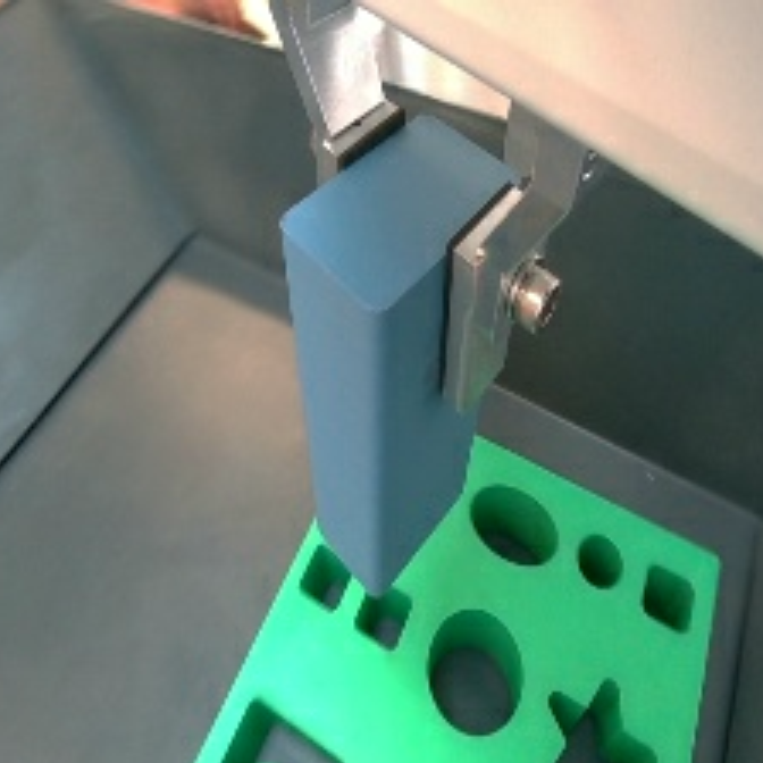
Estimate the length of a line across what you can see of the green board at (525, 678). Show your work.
Physical size ≈ 24.0 cm
Opposite edges: (256, 640), (695, 703)
Size in the image = √((695 − 256)² + (703 − 640)²) = 443 px
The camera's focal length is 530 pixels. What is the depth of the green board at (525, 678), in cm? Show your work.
Depth = focal length × physical size ÷ size in the image = 530 × 24.0 ÷ 443 = 28.7 cm
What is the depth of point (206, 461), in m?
0.422
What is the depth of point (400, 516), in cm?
16.2
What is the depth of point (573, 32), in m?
0.069
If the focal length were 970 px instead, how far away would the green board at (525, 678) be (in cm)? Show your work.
Depth = focal length × physical size ÷ size in the image = 970 × 24.0 ÷ 443 = 52.6 cm
